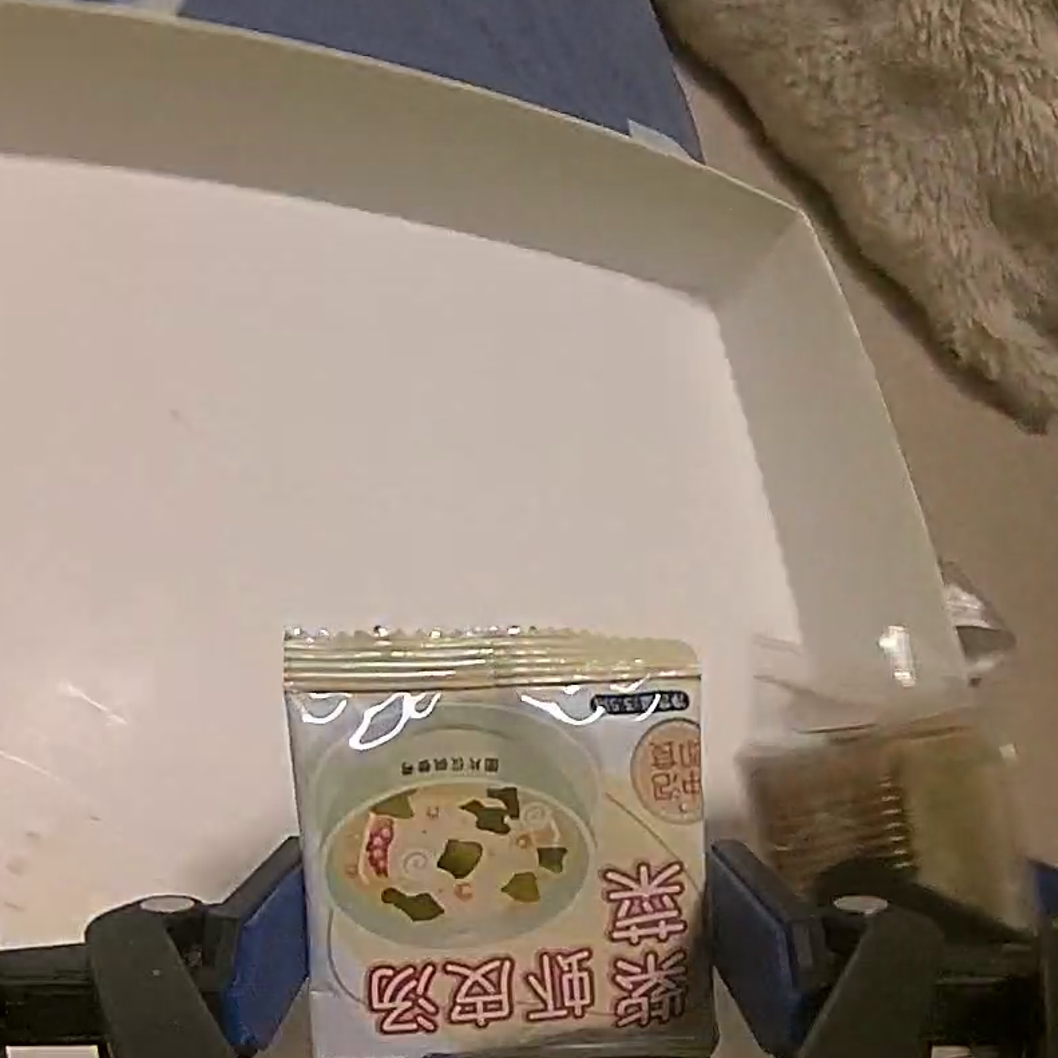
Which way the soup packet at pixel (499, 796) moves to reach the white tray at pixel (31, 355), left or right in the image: left.
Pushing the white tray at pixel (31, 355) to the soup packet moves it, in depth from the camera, closer
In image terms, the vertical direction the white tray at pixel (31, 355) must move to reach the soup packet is down.
